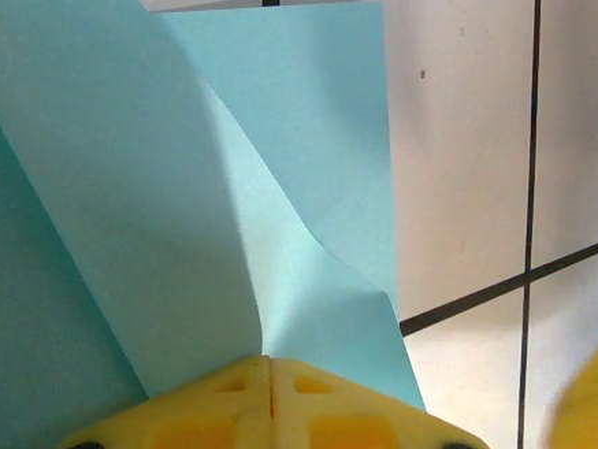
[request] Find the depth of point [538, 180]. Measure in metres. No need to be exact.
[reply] 0.17 m from the camera.
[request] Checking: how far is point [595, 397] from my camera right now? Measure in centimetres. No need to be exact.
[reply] Roughly 12 cm.
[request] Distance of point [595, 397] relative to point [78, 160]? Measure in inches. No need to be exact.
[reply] Somewhere around 4 in.
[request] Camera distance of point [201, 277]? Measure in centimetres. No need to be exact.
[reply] That's 8 cm.
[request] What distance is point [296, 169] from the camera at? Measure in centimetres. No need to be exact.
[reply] Estimated at 10 cm.
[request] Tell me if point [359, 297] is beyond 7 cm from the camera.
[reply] Yes
